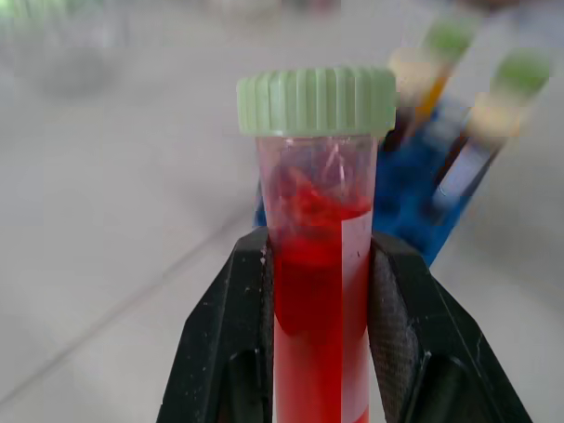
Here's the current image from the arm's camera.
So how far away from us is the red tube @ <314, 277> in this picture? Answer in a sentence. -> The range from the camera to the red tube @ <314, 277> is 3.3 inches.
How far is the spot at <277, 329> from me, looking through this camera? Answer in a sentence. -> The depth of the spot at <277, 329> is 3.7 inches.
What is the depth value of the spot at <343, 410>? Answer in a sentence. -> The depth of the spot at <343, 410> is 3.7 inches.
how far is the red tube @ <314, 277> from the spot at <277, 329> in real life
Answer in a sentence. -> The spot at <277, 329> and the red tube @ <314, 277> are 0.8 inches apart.
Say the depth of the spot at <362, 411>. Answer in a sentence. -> The camera's distance to the spot at <362, 411> comes out to 3.9 inches.
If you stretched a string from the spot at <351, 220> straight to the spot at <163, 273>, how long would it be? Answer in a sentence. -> The distance from the spot at <351, 220> to the spot at <163, 273> is 9.1 inches.
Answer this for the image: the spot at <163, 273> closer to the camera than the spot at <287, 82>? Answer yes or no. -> No
